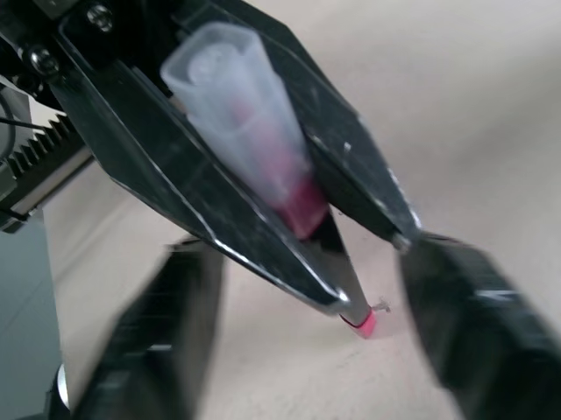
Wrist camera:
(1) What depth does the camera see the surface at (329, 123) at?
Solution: 6.5cm
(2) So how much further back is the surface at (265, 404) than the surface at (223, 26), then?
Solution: 9.3cm
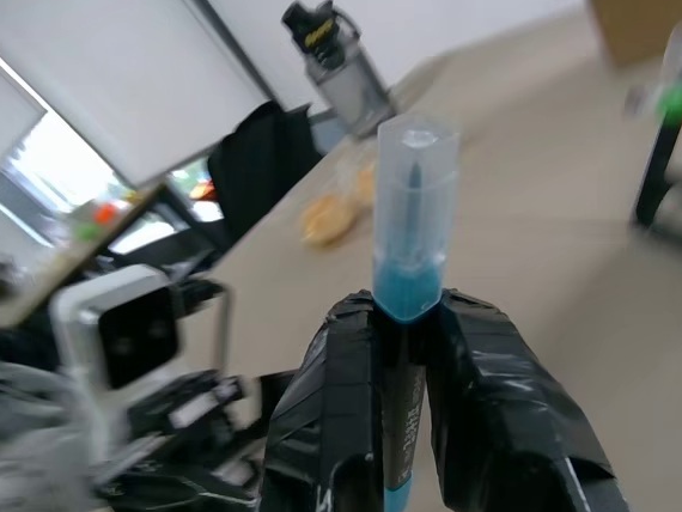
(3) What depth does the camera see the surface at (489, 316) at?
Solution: 7.7cm
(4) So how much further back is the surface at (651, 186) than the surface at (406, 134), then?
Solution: 18.5cm
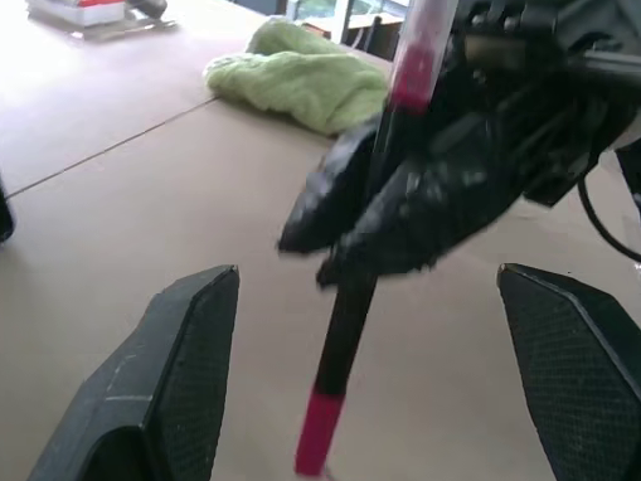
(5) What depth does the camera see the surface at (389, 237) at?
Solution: 9.8cm
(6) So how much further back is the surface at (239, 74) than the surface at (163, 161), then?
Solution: 6.8cm
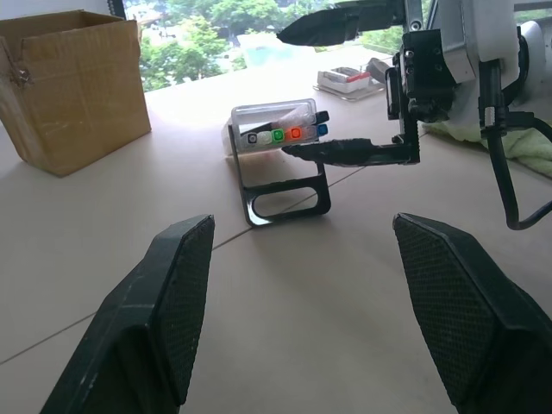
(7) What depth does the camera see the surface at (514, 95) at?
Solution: 19.3cm
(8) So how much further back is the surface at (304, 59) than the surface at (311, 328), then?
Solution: 46.5cm
